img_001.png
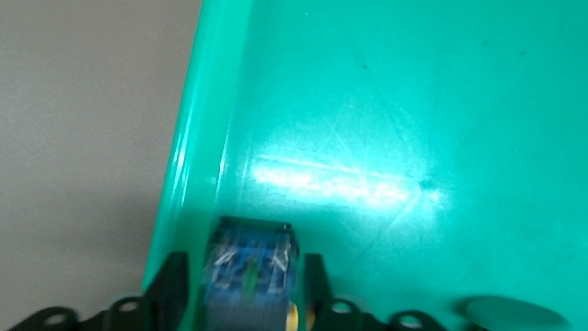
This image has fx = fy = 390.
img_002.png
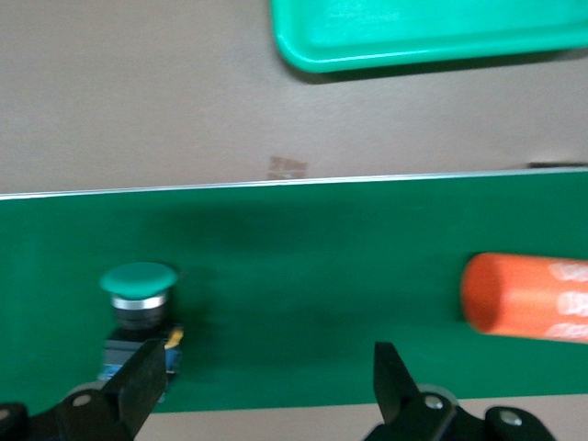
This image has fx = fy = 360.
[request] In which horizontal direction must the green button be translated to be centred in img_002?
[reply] right
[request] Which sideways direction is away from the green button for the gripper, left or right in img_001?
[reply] left
